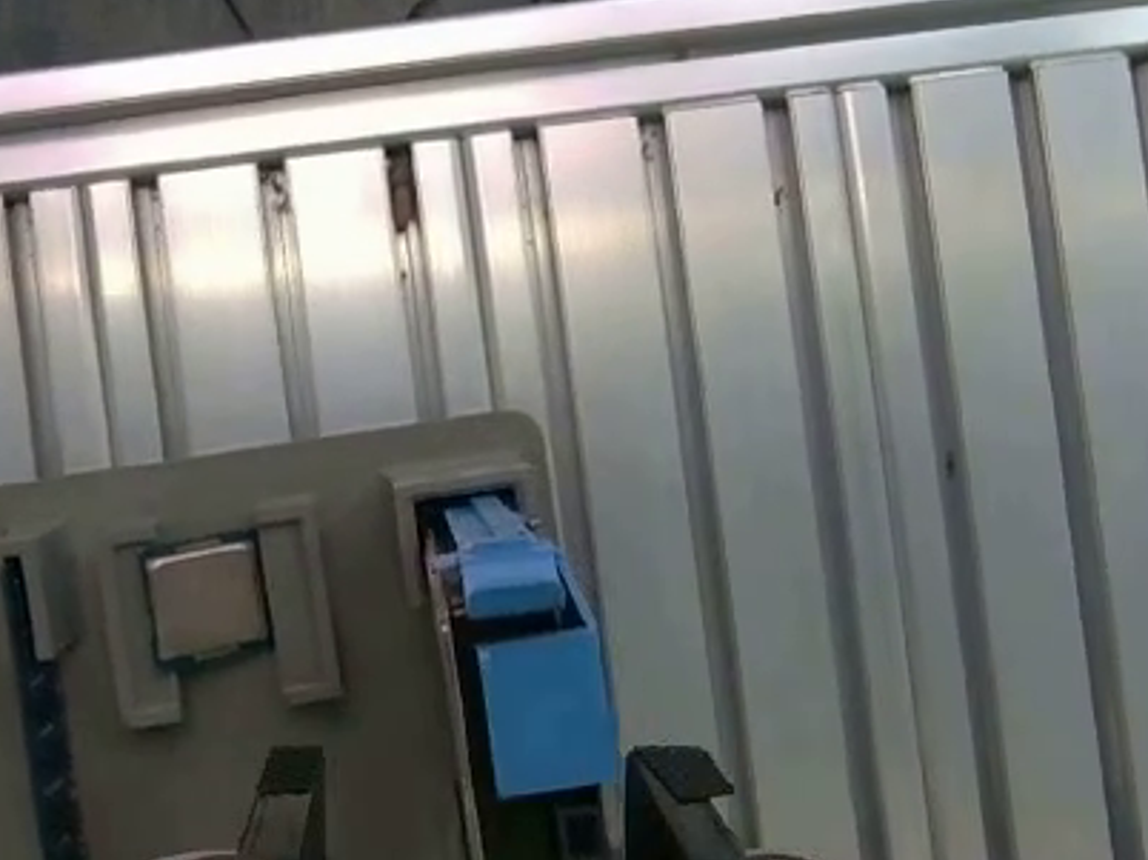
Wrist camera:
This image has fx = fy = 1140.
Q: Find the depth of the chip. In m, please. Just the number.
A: 0.332
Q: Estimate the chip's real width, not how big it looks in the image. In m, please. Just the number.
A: 0.031
